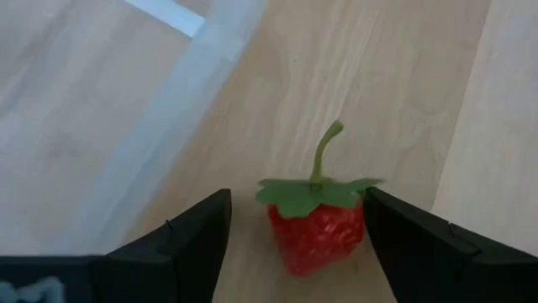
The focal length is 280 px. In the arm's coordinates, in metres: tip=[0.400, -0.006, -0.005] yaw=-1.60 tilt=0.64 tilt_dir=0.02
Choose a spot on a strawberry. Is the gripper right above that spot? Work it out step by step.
Strawberry: at (318, 227)
Spot straight below the gripper: (297, 198)
Gap right in the picture: about 0.004 m
Gap up in the picture: about -0.011 m
Picture right, in the arm's axes = (cos(yaw), sin(yaw)) = (cos(-1.60), sin(-1.60)) = (-0.029, -1.000)
Picture up, in the arm's axes = (-sin(yaw), cos(yaw)) = (1.000, -0.029)
Move = gap right * picture right + gap up * picture up = 0.004 * (-0.029, -1.000) + (-0.011) * (1.000, -0.029) = (-0.011, -0.004) m
Goal = tip + move = (0.400, -0.006) + (-0.011, -0.004) = (0.389, -0.010) m
Distance to move = sqrt((-0.011)^2 + (-0.004)^2) = 0.012 m
Lined up (within 0.02 m)? 0.012 < 0.02, so yes
